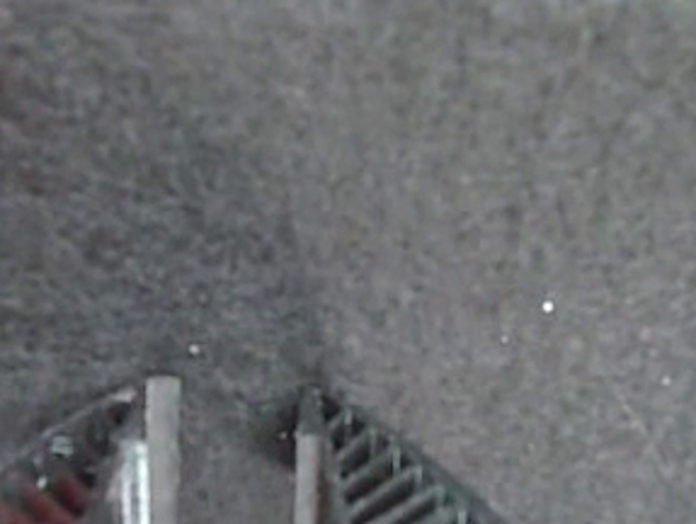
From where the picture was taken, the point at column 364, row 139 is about 5.5 inches away.
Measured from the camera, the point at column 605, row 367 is 6.2 inches away.
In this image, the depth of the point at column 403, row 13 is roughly 5.3 inches.
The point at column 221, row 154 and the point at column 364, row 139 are 0.7 inches apart.
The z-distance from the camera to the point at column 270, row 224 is 5.7 inches.
